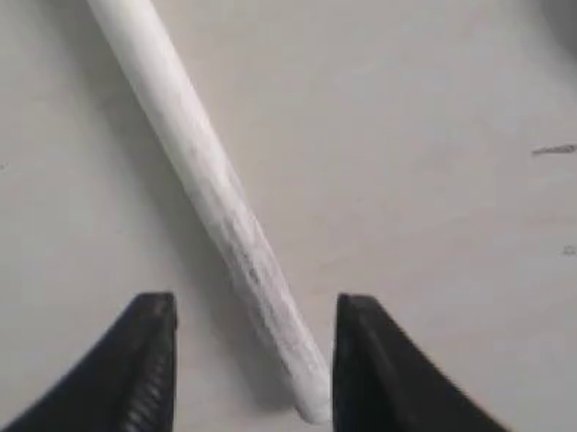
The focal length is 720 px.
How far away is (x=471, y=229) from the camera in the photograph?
218 mm

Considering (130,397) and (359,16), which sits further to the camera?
(359,16)

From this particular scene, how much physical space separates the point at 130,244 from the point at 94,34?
2.38 inches

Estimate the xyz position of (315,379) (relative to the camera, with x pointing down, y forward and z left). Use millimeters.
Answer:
(50, 231, -8)

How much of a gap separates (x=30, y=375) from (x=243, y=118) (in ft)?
0.331

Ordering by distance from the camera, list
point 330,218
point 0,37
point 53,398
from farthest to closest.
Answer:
point 330,218
point 0,37
point 53,398

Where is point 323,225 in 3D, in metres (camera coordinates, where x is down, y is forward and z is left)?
(0.003, 0.212, -0.010)

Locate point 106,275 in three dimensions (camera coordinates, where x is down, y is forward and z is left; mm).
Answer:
(17, 210, 53)

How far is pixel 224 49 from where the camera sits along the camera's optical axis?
18.9cm

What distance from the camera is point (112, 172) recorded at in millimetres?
198

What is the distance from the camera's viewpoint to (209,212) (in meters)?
0.206

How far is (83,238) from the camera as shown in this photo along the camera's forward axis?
0.204 metres

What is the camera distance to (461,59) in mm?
198

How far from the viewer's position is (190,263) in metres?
0.212

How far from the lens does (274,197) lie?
0.207 meters

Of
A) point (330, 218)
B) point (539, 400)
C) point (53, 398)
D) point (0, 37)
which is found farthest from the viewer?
point (539, 400)

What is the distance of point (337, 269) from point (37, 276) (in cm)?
8.7

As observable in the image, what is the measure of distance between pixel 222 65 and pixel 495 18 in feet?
0.243

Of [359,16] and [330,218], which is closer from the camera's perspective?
[359,16]

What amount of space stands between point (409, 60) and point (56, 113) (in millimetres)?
96

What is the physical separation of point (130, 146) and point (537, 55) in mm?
114

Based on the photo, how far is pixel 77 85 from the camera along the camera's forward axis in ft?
0.616

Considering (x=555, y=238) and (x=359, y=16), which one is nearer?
(x=359, y=16)
